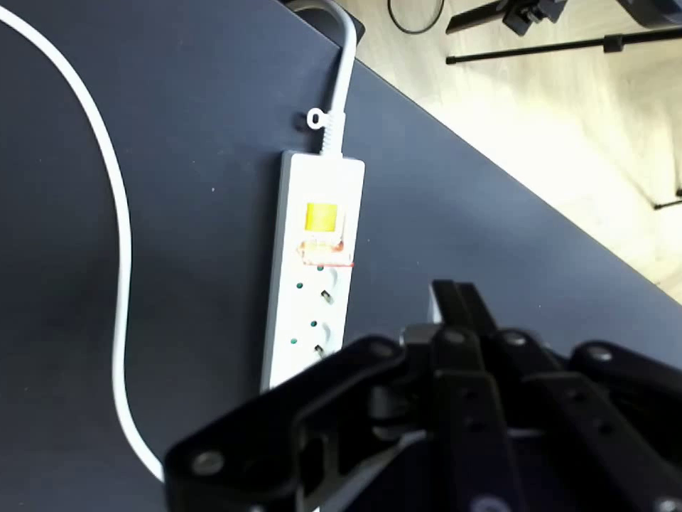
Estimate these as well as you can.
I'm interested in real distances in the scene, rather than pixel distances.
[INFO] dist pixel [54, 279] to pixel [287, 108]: 18.9 cm
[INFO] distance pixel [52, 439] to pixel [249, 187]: 22.3 cm
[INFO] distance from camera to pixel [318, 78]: 36.1 cm
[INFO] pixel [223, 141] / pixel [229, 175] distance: 2.3 cm
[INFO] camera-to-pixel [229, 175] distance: 36.0 cm
